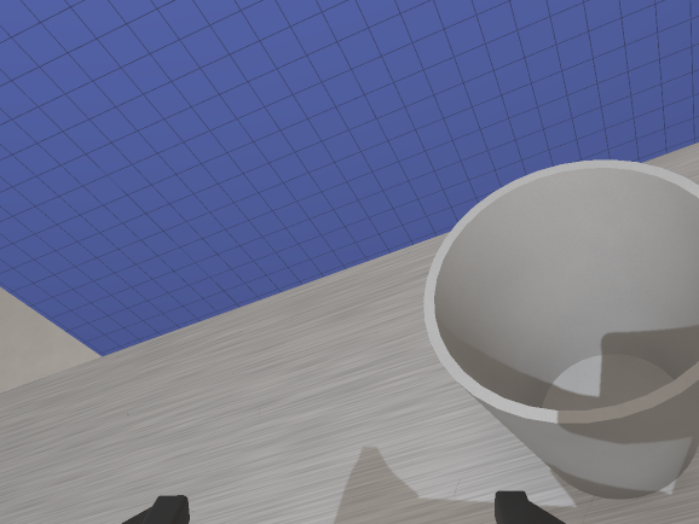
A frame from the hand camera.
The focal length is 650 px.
Vertical offset of the cup w.r.t. gripper axis, gripper frame.

up 0.021 m

What forward advance puts the fingertips level with the cup?

about 0.081 m

Which way should the end effector shift to line up with pixel (419, 394), left or right?

right

Checking: how far is pixel (419, 394) from my camera right now?

about 0.264 m

distance from fingertips to pixel (631, 378)?

about 0.127 m

For the cup, what's the left/right correction for the gripper?

right 0.083 m

